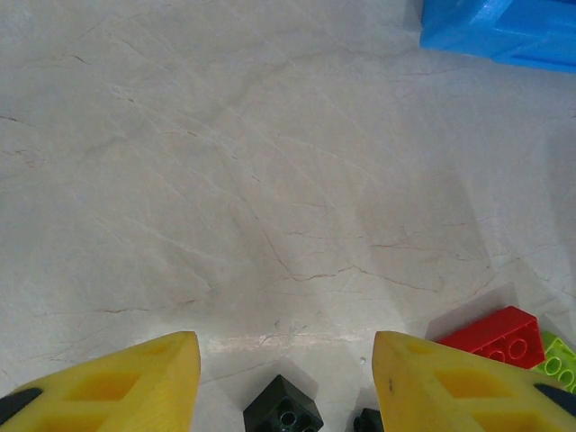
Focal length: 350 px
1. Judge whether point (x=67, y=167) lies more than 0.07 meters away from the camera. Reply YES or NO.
YES
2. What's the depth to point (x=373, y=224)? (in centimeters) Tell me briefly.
The z-distance from the camera to point (x=373, y=224) is 20.3 centimeters.
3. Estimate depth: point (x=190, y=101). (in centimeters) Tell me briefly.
From where the picture was taken, point (x=190, y=101) is about 17.4 centimeters away.
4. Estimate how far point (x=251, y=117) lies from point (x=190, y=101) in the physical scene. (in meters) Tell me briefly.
A straight line from point (x=190, y=101) to point (x=251, y=117) would be 0.031 meters long.
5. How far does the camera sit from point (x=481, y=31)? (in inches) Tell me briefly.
Point (x=481, y=31) is at a depth of 5.7 inches.
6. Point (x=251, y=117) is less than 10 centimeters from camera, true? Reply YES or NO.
NO
